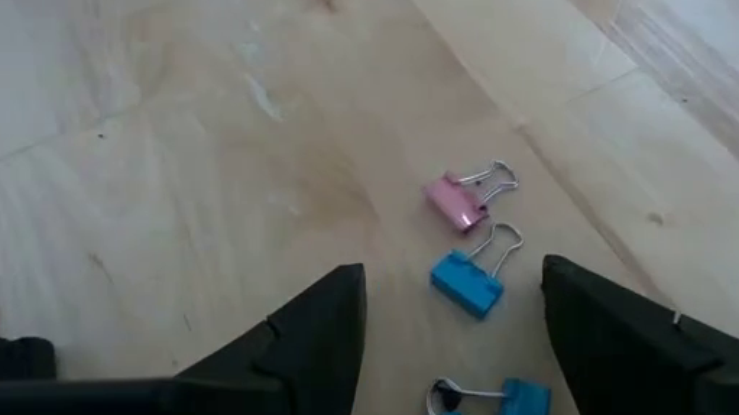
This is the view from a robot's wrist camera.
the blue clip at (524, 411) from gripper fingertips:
3.3cm
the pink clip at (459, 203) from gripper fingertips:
2.1cm
